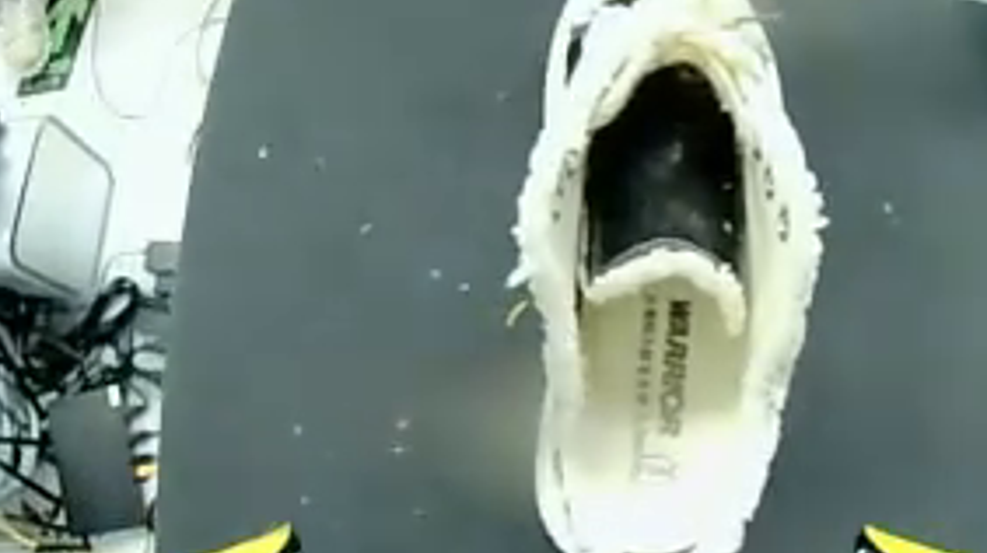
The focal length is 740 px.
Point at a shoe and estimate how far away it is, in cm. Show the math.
Position in the image: (670, 201)
Edge pixels: (518, 239), (810, 300)
Size in the image = √((810 - 518)² + (300 - 239)²) = 298 px
True size ≈ 8.6 cm
Distance from the camera = focal length × true size / size in the image = 740 × 8.6 / 298 = 21.4 cm
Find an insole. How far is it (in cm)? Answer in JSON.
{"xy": [656, 446], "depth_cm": 25.7}
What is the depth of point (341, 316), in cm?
28.9
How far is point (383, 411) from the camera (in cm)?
28.0
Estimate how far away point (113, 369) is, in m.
0.88
